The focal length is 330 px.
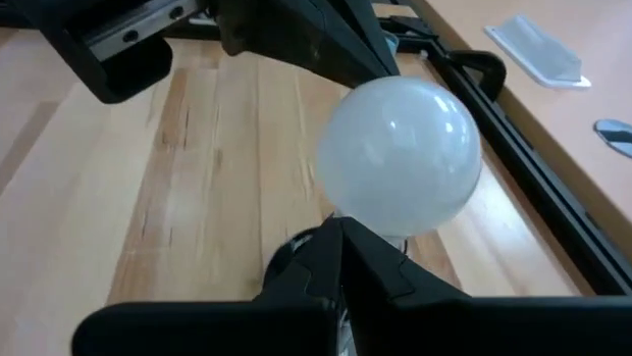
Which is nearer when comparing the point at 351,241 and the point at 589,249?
the point at 351,241

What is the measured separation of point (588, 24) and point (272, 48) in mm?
788

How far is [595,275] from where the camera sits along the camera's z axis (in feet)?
0.806

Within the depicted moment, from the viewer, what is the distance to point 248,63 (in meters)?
0.395

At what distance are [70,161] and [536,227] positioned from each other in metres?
0.386

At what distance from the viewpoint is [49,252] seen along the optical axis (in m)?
0.209

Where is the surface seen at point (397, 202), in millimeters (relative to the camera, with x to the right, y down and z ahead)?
(29, 9, 117)

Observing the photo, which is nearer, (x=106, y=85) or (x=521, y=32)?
(x=106, y=85)

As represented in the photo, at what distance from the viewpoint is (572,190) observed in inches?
12.95

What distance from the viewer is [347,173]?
4.74 inches

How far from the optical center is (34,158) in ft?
0.848

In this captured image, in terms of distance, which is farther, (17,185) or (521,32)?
(521,32)

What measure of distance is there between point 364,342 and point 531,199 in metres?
0.288

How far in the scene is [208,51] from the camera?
1.317 feet

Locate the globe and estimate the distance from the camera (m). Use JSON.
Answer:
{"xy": [398, 156], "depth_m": 0.113}

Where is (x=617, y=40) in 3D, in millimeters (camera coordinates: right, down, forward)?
(555, -253, 605)

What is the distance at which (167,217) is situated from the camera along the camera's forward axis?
238 millimetres

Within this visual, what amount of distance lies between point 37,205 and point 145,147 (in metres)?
0.085
